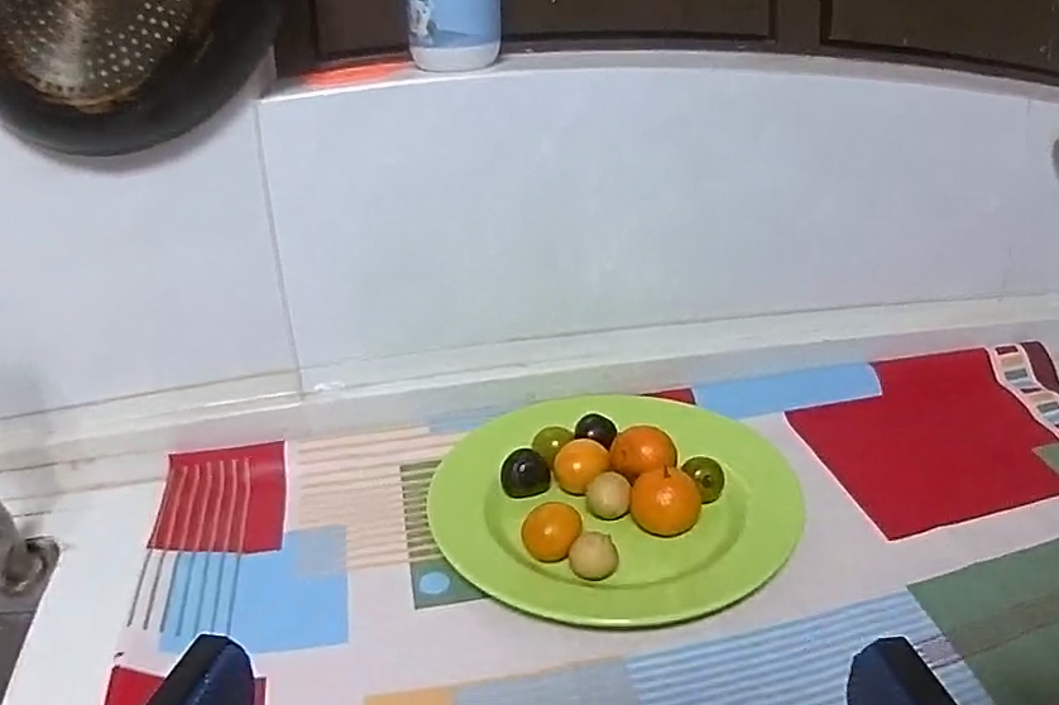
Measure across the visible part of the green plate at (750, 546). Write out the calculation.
True span ≈ 21.6 cm
Edge pixels: (430, 508), (804, 516)
Span in pixels = √((804 - 430)² + (516 - 508)²) = 374 px
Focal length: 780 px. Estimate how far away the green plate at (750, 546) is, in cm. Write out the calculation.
Depth = focal length × true span / span in pixels = 780 × 21.6 / 374 = 45.0 cm
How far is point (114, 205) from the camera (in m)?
0.42
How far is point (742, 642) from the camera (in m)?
0.37
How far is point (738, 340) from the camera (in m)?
0.56
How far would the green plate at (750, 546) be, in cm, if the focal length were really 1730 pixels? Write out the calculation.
Depth = focal length × true span / span in pixels = 1730 × 21.6 / 374 = 99.9 cm
